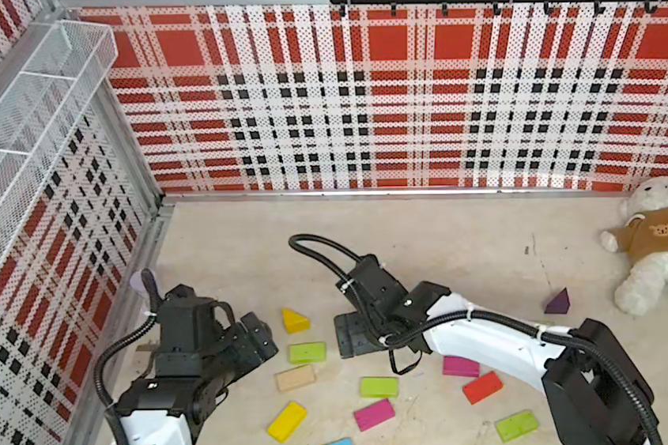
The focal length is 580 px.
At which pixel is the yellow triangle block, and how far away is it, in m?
(293, 322), 1.024 m
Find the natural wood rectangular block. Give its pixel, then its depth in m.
(299, 376), 0.966 m
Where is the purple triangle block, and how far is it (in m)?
(560, 305), 1.034 m
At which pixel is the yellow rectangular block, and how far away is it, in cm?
(292, 416), 91.6 cm
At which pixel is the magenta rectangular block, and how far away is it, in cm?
(368, 417), 91.9 cm
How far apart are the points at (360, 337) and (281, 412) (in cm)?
19.0
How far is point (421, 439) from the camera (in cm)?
90.1
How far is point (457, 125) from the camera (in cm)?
117.1
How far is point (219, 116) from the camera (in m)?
1.135
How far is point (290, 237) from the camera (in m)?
0.826
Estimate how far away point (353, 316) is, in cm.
86.9
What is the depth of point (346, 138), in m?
1.188
